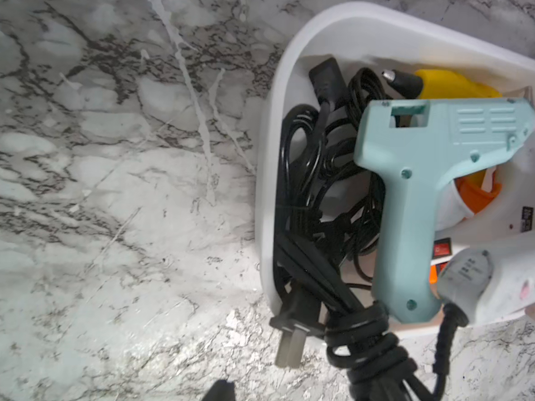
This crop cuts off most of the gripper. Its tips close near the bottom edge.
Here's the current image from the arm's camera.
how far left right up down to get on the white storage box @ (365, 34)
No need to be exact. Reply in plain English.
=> 3 cm right and 10 cm up to line up with the white storage box.
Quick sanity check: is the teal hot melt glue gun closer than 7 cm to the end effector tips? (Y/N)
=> N
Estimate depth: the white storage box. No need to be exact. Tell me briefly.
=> Roughly 16 cm from the viewpoint.
